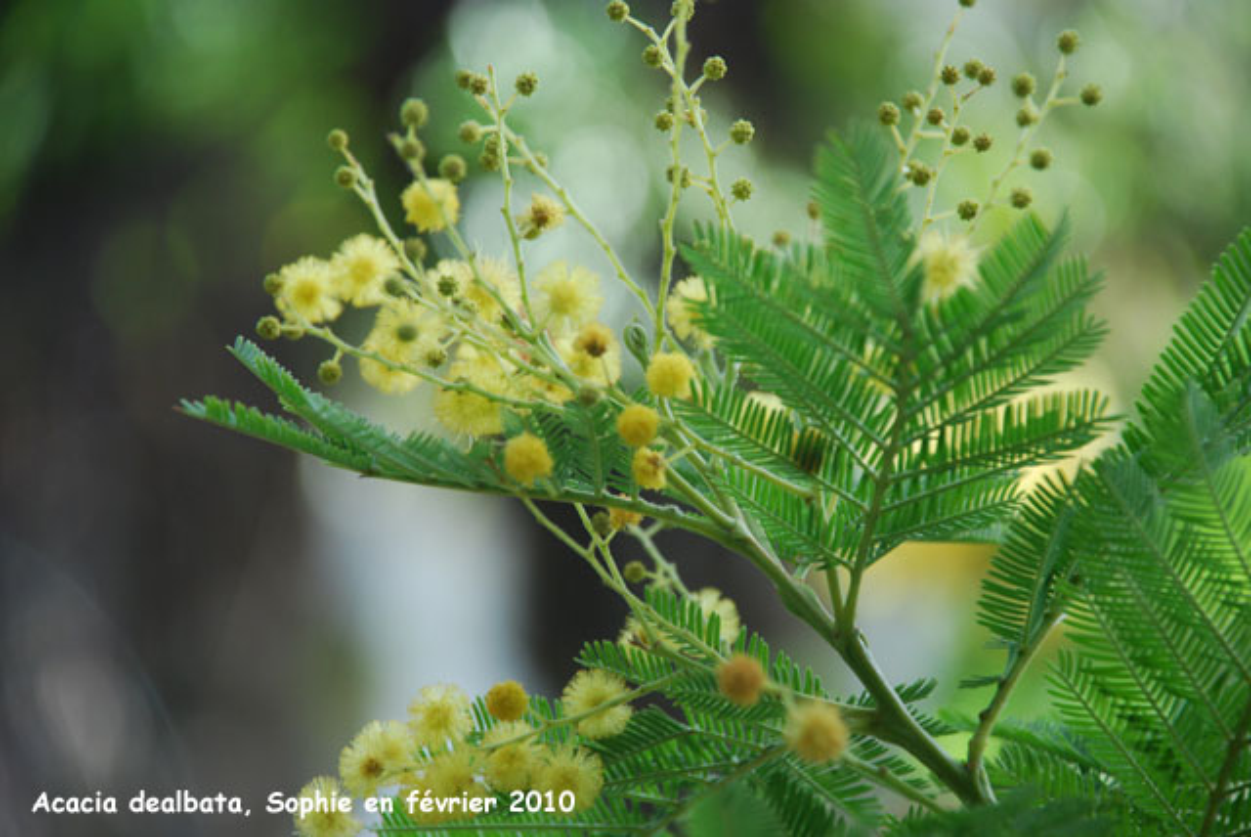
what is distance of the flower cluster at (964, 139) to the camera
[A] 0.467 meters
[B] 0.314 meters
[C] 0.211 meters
C

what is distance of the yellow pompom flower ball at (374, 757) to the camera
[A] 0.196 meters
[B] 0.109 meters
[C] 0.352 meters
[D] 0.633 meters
A

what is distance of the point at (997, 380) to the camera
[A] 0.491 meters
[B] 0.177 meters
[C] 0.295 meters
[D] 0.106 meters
B

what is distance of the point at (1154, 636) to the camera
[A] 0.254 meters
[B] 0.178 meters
B

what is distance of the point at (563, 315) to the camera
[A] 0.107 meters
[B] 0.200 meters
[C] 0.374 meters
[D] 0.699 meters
B

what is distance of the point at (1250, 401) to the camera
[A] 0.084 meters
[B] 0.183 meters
B

